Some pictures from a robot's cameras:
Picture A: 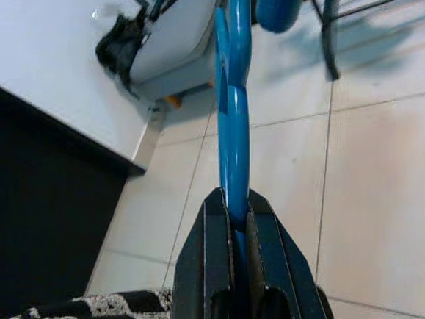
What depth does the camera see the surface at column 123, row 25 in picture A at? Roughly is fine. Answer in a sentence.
It's roughly 47 inches from the lens.
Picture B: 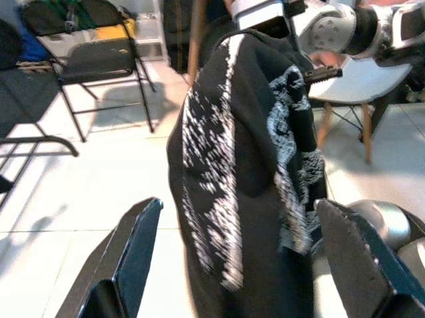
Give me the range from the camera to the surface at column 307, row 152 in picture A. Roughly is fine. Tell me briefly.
About 35 inches from the camera.
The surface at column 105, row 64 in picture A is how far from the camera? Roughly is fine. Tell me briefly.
Close to 49 inches.
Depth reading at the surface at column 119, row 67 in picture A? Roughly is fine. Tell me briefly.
47 inches, roughly.
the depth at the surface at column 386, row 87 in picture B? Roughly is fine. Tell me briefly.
Roughly 34 inches.
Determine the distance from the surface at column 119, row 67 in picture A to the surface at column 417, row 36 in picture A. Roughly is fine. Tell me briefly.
About 40 inches apart.
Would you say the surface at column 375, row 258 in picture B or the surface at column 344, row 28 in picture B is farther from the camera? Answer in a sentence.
The more distant is the surface at column 344, row 28 in picture B.
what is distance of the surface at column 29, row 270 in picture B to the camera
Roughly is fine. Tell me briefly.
Depth: 37 inches.
